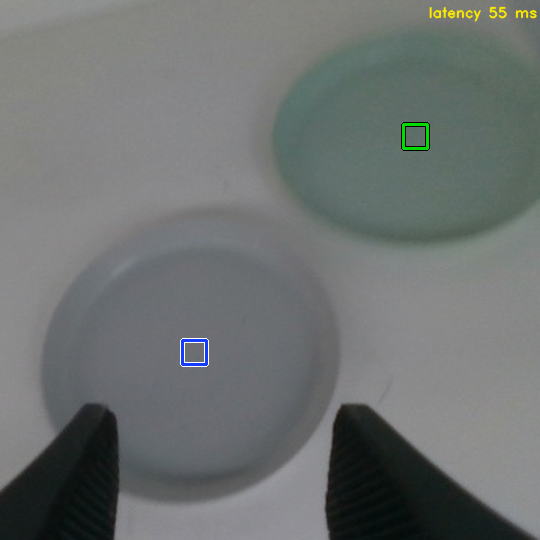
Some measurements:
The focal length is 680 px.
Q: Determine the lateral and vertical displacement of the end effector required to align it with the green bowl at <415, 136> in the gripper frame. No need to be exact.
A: 0.15 meters right, 0.00 meters up
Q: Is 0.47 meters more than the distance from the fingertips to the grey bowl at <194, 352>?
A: yes
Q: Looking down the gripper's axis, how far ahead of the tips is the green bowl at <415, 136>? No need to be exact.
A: 0.36 meters
